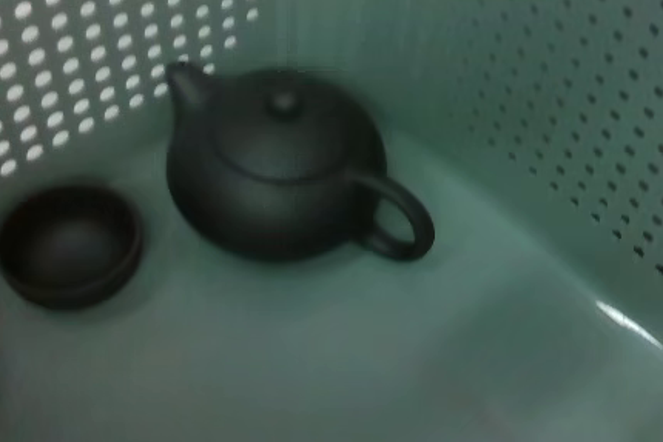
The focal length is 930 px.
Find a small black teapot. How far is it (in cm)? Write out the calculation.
Pixel: (278, 157)
Endpoints: (167, 160), (384, 160)
Apparent size = 384 - 167 = 217 px
True size ≈ 7.9 cm
Depth = focal length · true size / apparent size = 930 · 7.9 / 217 = 33.9 cm
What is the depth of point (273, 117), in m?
0.332
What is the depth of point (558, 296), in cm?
36.2
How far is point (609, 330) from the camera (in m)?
0.356
